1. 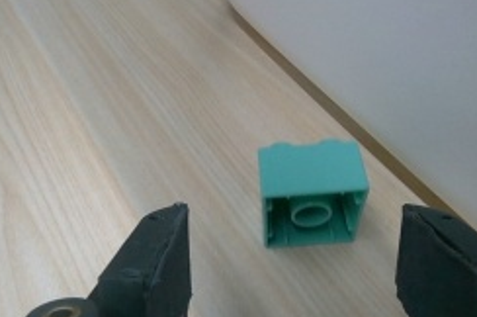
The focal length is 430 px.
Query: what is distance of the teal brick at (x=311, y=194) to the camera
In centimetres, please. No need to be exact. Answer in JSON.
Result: {"answer_cm": 12}
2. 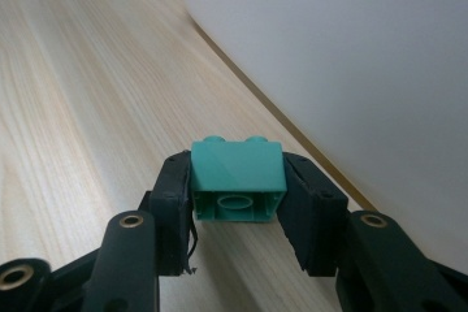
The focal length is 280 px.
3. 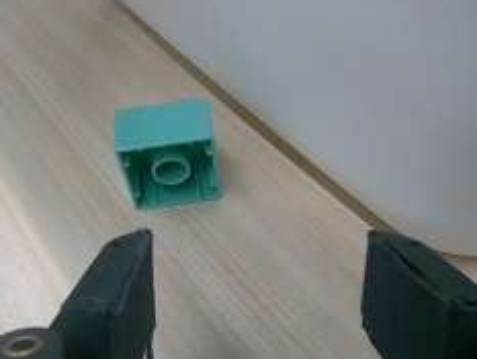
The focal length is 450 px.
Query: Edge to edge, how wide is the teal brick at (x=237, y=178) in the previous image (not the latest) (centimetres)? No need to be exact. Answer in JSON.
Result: {"answer_cm": 3}
